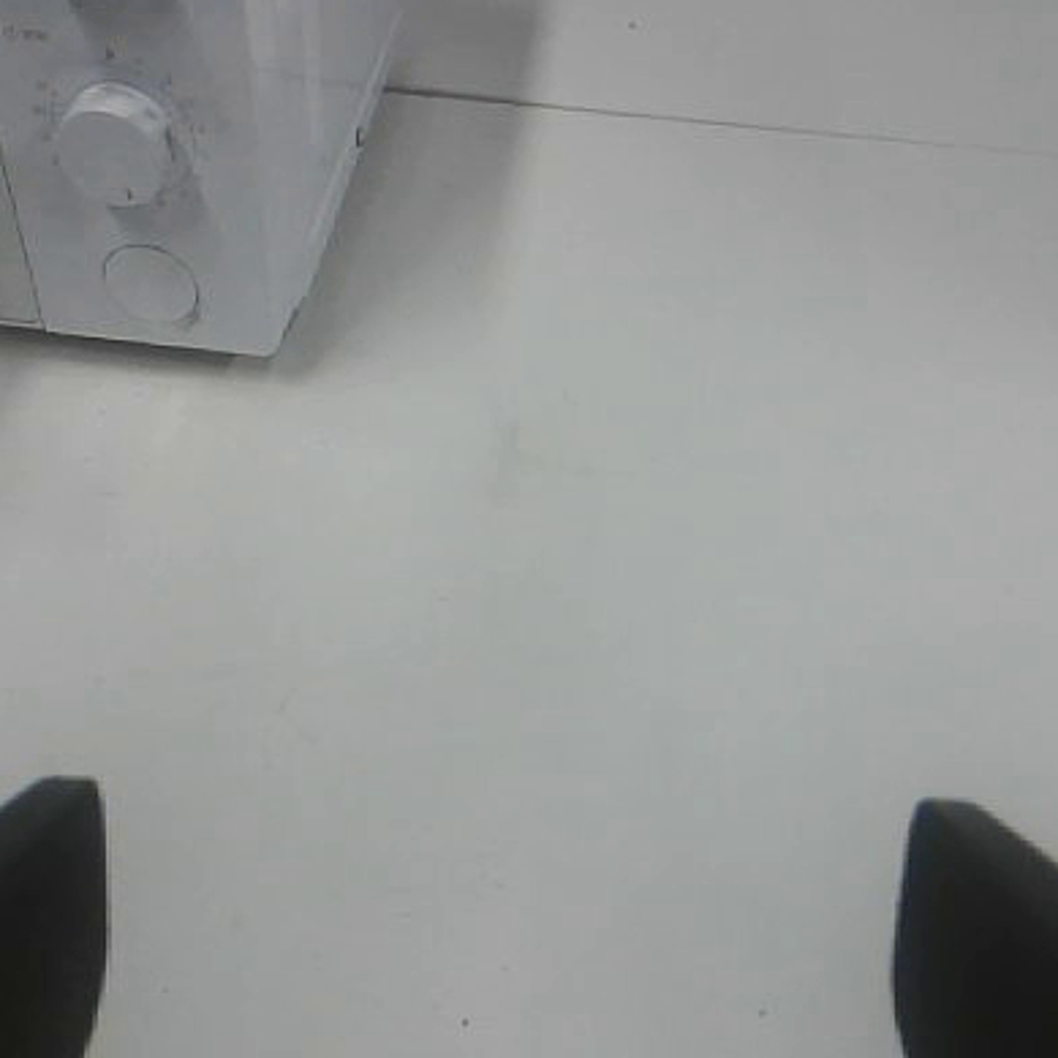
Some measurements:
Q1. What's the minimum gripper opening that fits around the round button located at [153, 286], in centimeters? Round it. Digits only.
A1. 3

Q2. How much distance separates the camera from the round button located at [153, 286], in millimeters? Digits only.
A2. 508

